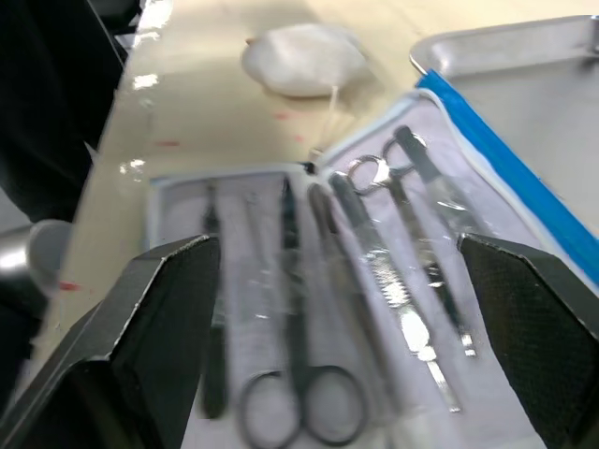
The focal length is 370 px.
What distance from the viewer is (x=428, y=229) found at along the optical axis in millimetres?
161

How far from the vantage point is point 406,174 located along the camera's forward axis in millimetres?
175

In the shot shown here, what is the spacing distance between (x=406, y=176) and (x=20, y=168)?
0.827m

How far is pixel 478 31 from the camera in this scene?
0.286m

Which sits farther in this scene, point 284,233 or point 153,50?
point 153,50

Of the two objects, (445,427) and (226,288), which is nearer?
(445,427)

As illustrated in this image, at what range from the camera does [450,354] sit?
0.435 ft

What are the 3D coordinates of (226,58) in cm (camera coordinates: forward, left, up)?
(32.7, 6.4, 14.5)

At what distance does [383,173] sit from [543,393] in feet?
0.416

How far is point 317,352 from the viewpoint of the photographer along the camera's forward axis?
0.139 m

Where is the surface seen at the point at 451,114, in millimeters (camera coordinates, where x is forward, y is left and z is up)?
(175, -72, 51)

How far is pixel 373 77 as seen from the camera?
0.955ft

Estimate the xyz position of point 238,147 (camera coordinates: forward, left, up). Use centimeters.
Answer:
(23.2, 3.8, 4.6)

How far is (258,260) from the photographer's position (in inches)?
6.63

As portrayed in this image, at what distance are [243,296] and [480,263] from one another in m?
0.098

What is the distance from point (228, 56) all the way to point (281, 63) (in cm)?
9.4

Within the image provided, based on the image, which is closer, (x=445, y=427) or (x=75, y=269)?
(x=445, y=427)

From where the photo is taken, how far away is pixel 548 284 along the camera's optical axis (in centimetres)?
6.6

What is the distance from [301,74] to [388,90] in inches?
2.70

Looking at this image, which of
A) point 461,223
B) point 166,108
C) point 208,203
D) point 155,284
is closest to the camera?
point 155,284

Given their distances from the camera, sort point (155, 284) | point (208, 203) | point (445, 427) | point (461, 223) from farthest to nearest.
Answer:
point (208, 203) > point (461, 223) > point (445, 427) > point (155, 284)

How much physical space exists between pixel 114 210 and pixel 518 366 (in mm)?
192

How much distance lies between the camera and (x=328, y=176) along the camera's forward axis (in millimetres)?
196
